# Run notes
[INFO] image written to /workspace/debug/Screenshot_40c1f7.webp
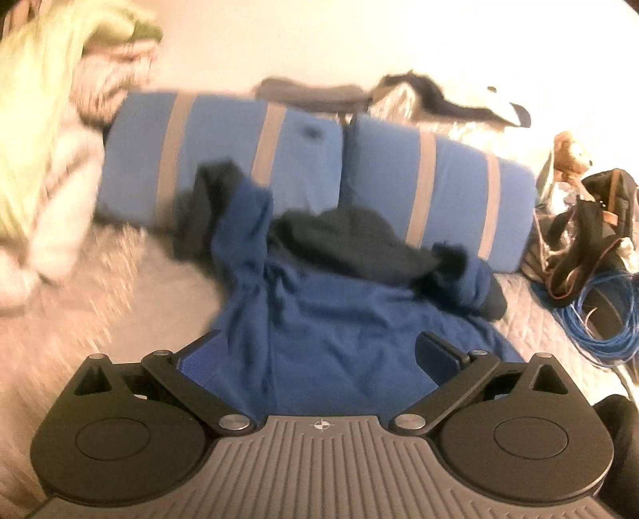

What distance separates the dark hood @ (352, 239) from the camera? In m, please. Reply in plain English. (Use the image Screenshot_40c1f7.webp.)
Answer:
I'd say 0.60m.
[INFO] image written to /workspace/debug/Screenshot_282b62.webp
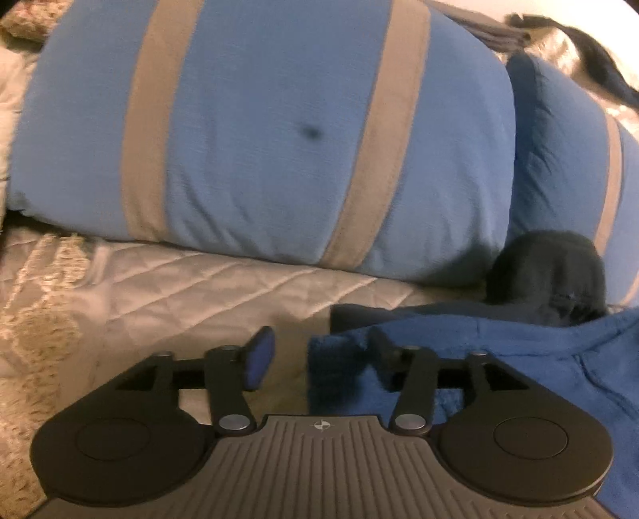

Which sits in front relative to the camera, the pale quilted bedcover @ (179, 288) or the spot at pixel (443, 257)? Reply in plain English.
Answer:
The closer one is the pale quilted bedcover @ (179, 288).
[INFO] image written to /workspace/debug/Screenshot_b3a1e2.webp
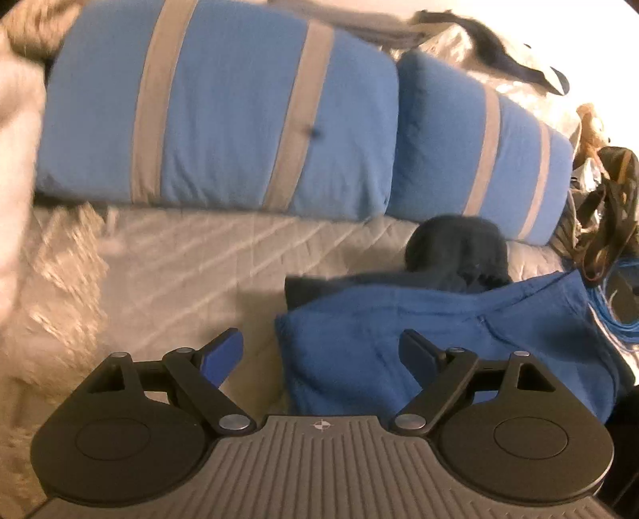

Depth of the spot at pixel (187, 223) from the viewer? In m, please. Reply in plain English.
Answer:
Depth: 0.36m.
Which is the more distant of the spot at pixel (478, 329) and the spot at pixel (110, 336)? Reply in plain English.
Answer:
The spot at pixel (478, 329) is the more distant one.
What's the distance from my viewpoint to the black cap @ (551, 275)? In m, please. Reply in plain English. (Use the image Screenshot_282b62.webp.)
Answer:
Estimated at 0.23m.
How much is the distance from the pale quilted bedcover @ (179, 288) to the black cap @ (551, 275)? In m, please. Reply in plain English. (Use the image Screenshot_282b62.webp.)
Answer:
Around 0.35m, point to point.
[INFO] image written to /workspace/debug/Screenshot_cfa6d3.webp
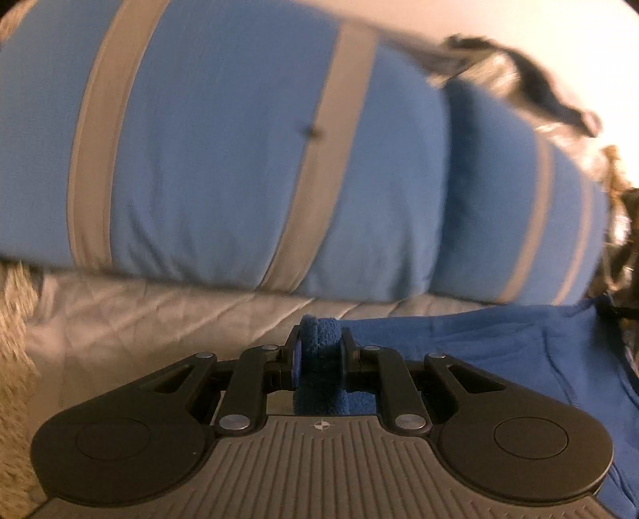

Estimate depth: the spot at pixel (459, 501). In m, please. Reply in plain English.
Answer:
Looks like 0.04m.
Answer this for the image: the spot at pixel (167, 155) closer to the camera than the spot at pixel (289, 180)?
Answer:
Yes
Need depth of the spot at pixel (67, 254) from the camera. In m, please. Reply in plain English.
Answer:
Roughly 0.18m.
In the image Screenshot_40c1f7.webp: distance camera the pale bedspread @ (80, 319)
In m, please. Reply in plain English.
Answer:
That's 0.37m.
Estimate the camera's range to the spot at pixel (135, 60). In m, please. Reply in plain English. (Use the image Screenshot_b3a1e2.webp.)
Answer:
Somewhere near 0.23m.
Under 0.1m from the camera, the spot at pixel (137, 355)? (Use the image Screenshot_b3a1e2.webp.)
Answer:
No
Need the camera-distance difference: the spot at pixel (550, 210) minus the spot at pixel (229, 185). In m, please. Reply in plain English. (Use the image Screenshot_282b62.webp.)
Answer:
It's 0.07m deeper.
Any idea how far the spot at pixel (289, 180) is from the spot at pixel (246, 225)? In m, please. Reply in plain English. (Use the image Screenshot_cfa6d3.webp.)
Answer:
Roughly 0.05m in a straight line.
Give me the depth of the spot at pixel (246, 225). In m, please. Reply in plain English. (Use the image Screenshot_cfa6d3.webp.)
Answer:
0.24m or so.
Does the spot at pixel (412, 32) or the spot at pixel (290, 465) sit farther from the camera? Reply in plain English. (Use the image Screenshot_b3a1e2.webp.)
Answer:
The spot at pixel (412, 32) is the farther one.
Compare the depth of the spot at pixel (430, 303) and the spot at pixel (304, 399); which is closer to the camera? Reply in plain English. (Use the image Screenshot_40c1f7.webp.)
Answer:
Should be the spot at pixel (304, 399).
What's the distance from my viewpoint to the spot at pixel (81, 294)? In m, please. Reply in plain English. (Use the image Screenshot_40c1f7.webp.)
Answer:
Approximately 0.41m.
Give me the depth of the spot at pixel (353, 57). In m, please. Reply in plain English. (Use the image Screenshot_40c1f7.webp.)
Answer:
0.75m from the camera.
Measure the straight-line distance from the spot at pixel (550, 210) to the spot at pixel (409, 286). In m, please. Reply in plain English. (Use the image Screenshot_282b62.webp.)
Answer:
About 0.21m.
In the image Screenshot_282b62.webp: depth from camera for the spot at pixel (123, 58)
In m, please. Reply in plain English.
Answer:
Maybe 0.14m.
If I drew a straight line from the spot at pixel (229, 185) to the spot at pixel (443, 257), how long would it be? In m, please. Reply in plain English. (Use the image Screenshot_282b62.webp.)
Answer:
Straight line: 0.21m.
